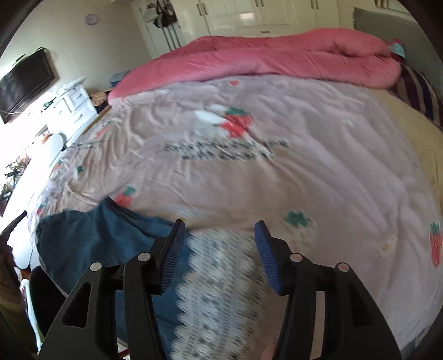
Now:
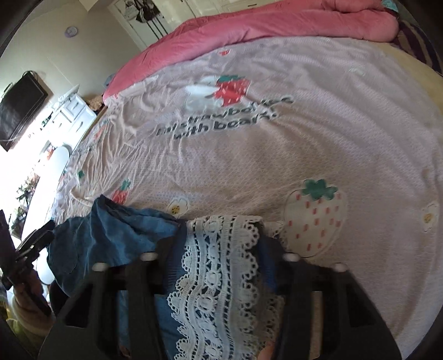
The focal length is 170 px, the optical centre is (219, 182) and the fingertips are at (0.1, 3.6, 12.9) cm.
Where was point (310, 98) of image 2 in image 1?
[303, 144]
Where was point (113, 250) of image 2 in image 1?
[118, 249]
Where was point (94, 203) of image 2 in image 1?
[100, 202]
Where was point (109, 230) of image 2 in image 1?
[116, 230]
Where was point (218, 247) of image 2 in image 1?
[227, 253]
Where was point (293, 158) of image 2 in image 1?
[282, 194]
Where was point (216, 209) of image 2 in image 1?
[217, 224]
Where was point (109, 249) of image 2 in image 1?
[112, 247]
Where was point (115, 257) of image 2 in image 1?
[119, 256]
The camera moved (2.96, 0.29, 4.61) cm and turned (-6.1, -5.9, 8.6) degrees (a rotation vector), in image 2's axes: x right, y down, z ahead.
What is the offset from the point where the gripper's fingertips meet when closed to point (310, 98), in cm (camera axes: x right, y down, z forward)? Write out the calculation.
Match in image 1: (303, 144)
Lens distortion: too large to triangulate
Depth by eye ≈ 19.1 cm
Right of the camera ≈ 12.6 cm
Down from the camera ≈ -11.7 cm
From the fingertips = (right, down, depth) - fingertips = (12.6, -11.7, 19.1) - (0.1, 3.6, 12.9) = (12.5, -15.3, 6.2) cm
If I closed now, would that point be between the fingertips? no
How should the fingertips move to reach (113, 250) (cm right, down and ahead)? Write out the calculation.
Match in image 1: (118, 249)
Lens distortion: too large to triangulate
Depth by eye ≈ 18.3 cm
Right of the camera ≈ -14.3 cm
Down from the camera ≈ 9.2 cm
From the fingertips = (right, down, depth) - fingertips = (-14.3, 9.2, 18.3) - (0.1, 3.6, 12.9) = (-14.4, 5.6, 5.4) cm
If I closed now, would that point be between the fingertips? no
